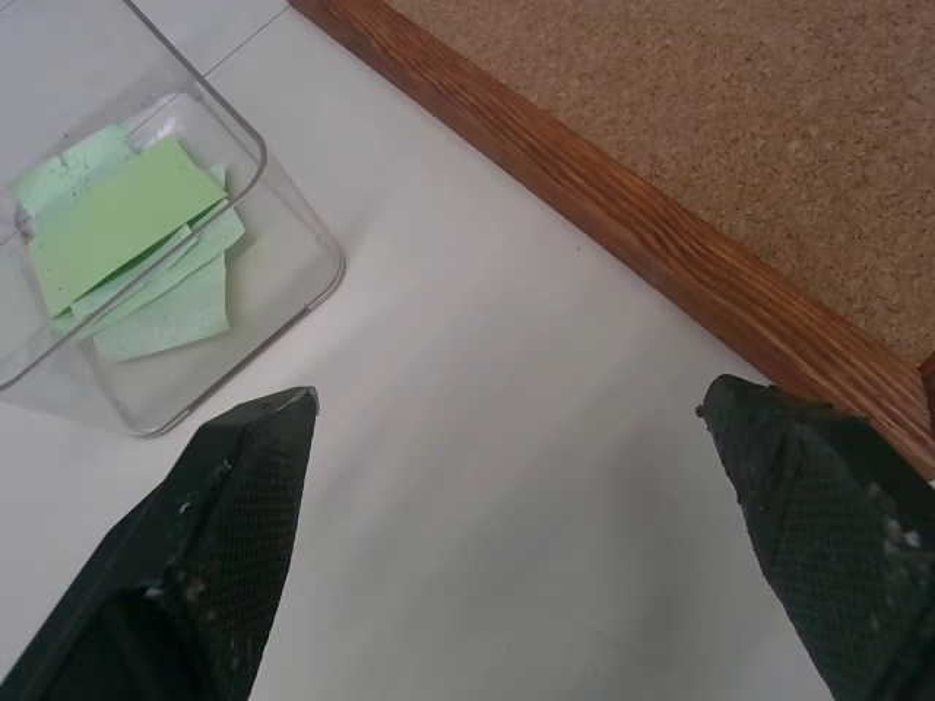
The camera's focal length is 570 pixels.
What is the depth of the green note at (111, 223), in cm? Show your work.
Physical size ≈ 7.1 cm
Opposite edges: (38, 276), (195, 165)
Size in pixels = √((195 − 38)² + (276 − 165)²) = 192 px
Depth = focal length × physical size / size in pixels = 570 × 7.1 / 192 = 21.1 cm
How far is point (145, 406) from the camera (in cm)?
19.2
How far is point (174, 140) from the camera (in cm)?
23.6
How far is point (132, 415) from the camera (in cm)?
19.1
